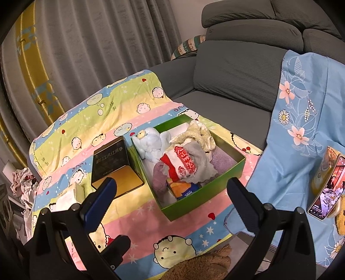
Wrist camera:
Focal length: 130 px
**Question:** What depth does the camera see the grey cloth at column 199, row 161 at? Report lengths in centimeters.
**Answer:** 26.1 cm.

**Question:** Camera-to-grey sofa at column 237, row 73 range? Report lengths in centimeters.
**Answer:** 53.8 cm.

**Question:** Tell me how far into the scene point column 267, row 117 sits, measured from the camera. Report lengths in centimeters.
**Answer:** 45.6 cm.

**Question:** How far does the camera sit from point column 105, row 203? Report lengths in centimeters.
**Answer:** 8.1 cm.

**Question:** Depth of point column 150, row 176 from the viewer? Report lengths in centimeters.
**Answer:** 34.1 cm.

**Question:** How far off is point column 235, row 102 from whoever took this picture? Report lengths in centimeters.
**Answer:** 60.4 cm.

**Question:** what depth is point column 228, row 218 at
Report lengths in centimeters.
**Answer:** 22.2 cm.

**Question:** which is deeper point column 116, row 58 or point column 231, row 51
**Answer:** Point column 116, row 58.

